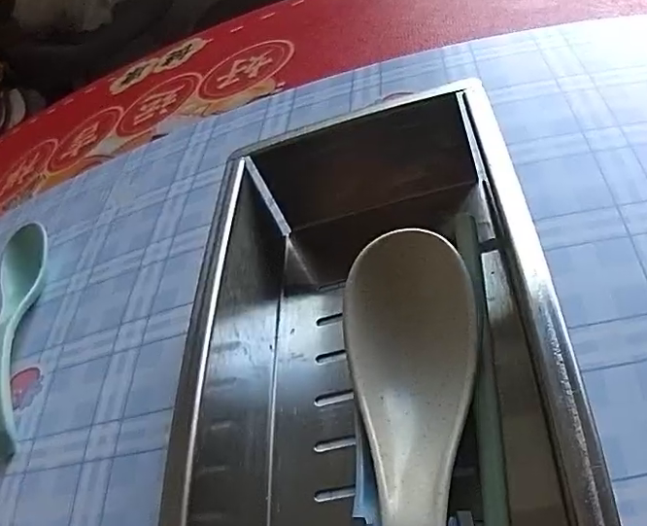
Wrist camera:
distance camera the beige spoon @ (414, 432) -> Approx. 133 mm
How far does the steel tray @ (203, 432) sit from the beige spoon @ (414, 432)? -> Approx. 52 mm
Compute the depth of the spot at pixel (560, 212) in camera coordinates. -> Approx. 201 mm
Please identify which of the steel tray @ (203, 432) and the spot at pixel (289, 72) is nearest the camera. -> The steel tray @ (203, 432)
